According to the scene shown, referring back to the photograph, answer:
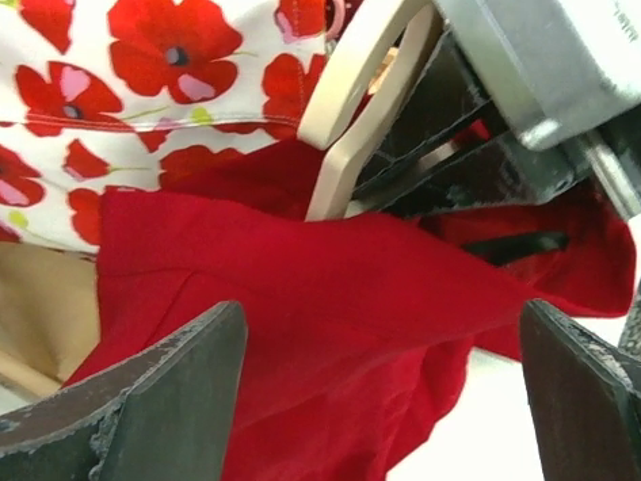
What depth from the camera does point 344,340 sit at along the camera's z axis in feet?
0.673

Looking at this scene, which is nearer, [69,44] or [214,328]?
[214,328]

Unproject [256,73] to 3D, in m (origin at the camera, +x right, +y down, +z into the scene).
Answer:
(-0.029, -0.078, 0.279)

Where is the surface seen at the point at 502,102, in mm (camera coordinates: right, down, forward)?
(35, -27, 110)

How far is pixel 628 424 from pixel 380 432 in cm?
39.0

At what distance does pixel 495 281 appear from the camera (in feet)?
0.668

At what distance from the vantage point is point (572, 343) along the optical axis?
4.08 inches

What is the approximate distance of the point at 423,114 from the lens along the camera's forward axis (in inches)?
7.31

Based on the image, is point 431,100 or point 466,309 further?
point 466,309

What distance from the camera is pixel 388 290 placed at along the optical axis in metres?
0.201

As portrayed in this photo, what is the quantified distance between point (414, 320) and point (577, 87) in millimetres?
123

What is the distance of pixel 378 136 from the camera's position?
7.45 inches

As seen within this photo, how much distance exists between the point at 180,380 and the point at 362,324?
4.19 inches

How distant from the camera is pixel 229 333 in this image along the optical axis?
0.138 m

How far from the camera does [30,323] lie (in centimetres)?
48.4

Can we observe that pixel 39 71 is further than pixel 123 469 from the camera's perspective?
Yes

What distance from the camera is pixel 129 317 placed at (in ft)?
0.752

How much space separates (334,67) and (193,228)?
10.5 centimetres

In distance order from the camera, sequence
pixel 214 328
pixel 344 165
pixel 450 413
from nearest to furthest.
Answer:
pixel 214 328
pixel 344 165
pixel 450 413

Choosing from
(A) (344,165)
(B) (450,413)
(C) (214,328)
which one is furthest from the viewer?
(B) (450,413)

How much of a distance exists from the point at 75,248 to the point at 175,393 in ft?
1.057

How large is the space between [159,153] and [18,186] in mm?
99

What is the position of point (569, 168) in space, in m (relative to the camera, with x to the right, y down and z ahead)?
(0.067, -0.019, 0.150)
